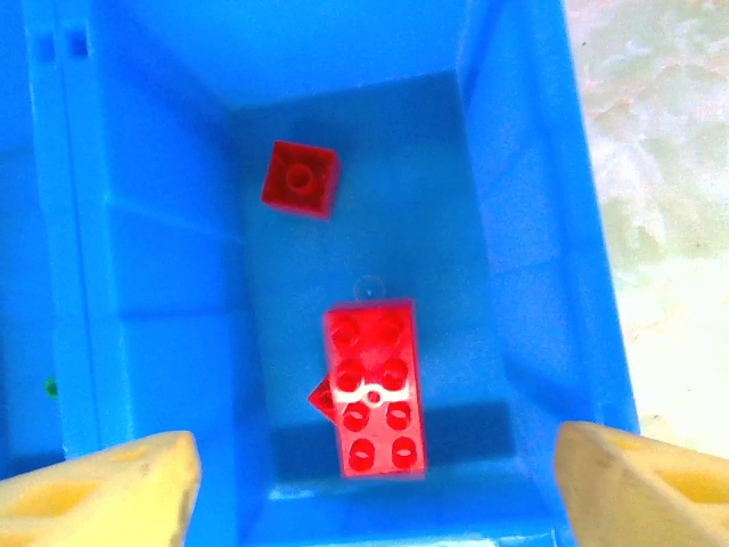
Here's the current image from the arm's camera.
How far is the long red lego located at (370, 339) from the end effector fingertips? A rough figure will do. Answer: 3 in
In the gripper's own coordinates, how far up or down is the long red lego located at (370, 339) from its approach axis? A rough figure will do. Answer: 1 in down
